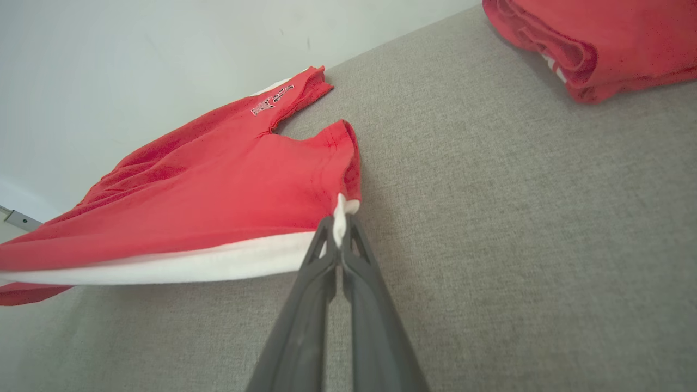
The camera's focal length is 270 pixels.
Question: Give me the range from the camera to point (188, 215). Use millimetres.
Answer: 216 millimetres.

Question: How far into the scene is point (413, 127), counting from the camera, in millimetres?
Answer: Looks like 201 millimetres.

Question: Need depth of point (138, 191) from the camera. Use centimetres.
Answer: Looks like 26 centimetres.

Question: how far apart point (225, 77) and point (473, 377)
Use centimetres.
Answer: My estimate is 62 centimetres.

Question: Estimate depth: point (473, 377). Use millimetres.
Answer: Estimated at 112 millimetres.

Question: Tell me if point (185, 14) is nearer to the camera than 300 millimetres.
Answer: no

